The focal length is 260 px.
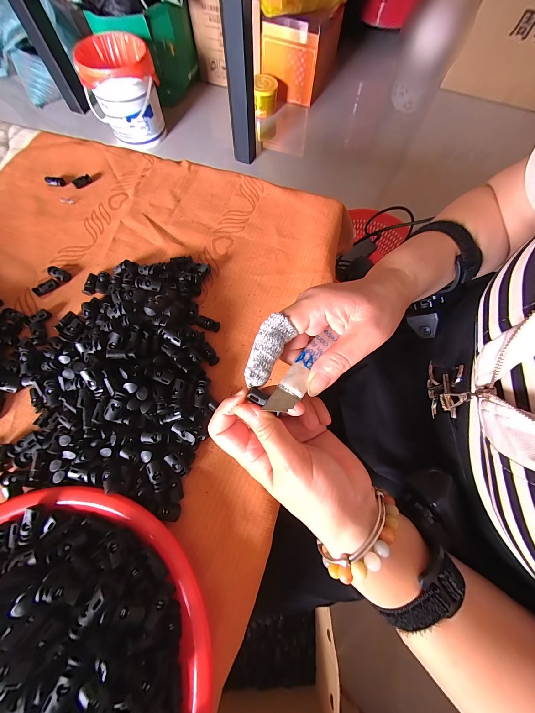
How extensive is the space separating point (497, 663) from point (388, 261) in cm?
28.8

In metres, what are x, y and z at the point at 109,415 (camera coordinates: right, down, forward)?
(-0.144, 0.054, 0.234)

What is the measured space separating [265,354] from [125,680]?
23.6 cm

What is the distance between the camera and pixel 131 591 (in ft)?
0.628

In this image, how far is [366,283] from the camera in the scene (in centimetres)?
19.4

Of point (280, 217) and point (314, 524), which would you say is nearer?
point (314, 524)

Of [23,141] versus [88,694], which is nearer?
[88,694]

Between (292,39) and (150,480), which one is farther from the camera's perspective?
(292,39)

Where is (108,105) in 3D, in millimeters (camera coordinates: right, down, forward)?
(-608, -961, 980)

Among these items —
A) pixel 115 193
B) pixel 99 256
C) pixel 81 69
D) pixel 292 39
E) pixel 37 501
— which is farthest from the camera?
pixel 292 39

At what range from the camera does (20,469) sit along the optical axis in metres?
0.250

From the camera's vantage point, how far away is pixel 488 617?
17.9 cm

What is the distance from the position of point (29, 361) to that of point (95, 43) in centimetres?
138.5

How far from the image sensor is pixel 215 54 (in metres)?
1.188

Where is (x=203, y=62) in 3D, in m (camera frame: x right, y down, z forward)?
(-0.300, -1.384, 1.208)

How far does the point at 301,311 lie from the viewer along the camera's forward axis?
0.587 feet

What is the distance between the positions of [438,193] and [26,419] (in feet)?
7.235

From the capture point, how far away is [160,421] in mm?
252

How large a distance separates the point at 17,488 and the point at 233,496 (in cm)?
20.2

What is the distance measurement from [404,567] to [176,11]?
176.0 centimetres

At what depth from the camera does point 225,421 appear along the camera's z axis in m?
0.186

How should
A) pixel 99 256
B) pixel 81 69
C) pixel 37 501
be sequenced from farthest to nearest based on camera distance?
1. pixel 81 69
2. pixel 99 256
3. pixel 37 501

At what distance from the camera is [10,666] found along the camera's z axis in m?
0.158
